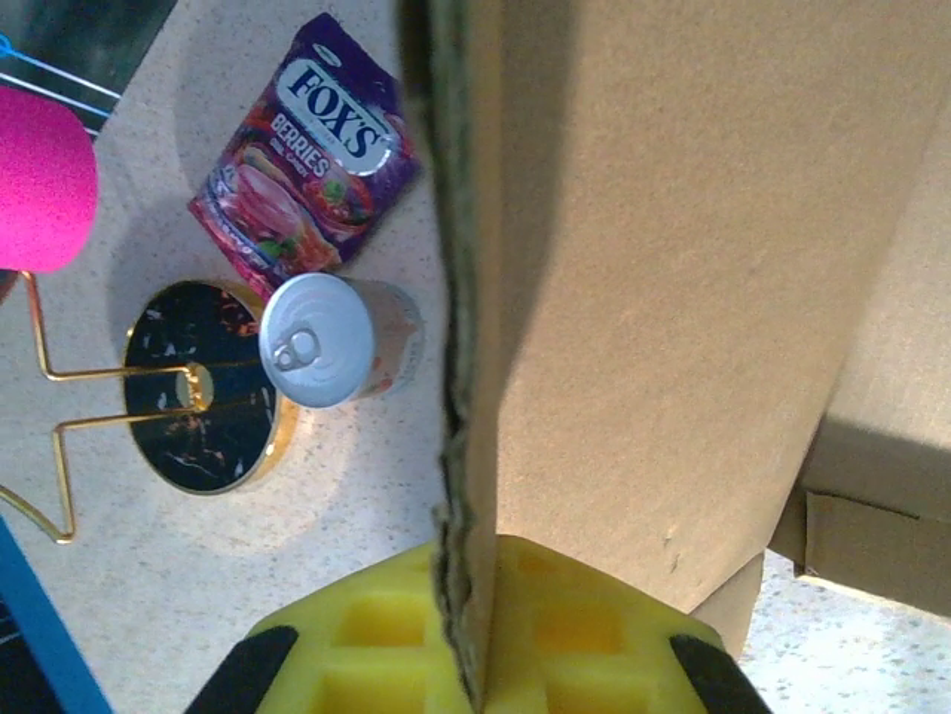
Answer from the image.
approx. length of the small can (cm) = 9.5
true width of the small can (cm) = 6.7
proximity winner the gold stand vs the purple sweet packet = purple sweet packet
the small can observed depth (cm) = 31.5
